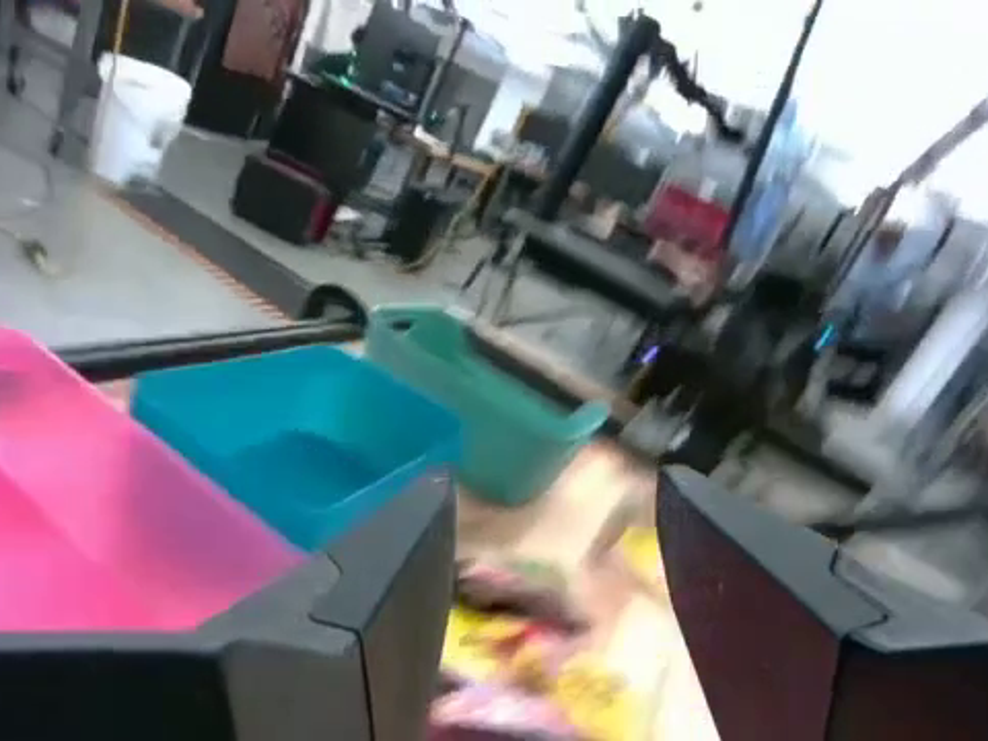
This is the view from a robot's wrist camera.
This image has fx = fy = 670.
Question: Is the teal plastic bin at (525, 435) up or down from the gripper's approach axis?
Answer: Down.

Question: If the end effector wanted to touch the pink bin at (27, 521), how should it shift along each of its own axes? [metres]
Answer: 0.229 metres to the left, 0.112 metres down, 0.168 metres forward.

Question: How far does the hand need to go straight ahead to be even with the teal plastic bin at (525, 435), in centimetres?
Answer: 34.7 centimetres.

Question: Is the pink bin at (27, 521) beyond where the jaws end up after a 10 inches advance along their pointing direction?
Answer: No.

